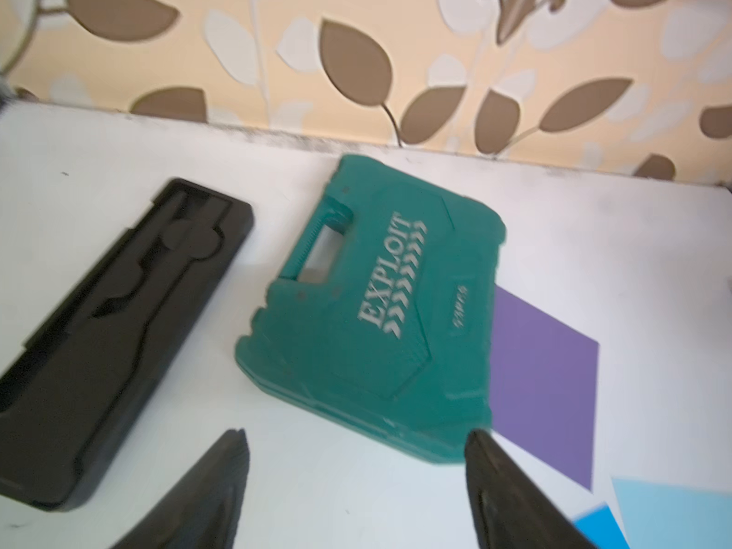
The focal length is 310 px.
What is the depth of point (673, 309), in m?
0.383
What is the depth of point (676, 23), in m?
0.346
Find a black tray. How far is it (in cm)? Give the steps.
Location: (97, 340)
Endpoints: (57, 307), (152, 393)
Apparent span = √((152 - 57)² + (393 - 307)²) = 128 px
Physical span ≈ 9.2 cm
Distance from the camera = focal length · physical span / apparent span = 310 · 9.2 / 128 = 22.3 cm
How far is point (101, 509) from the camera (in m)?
0.197
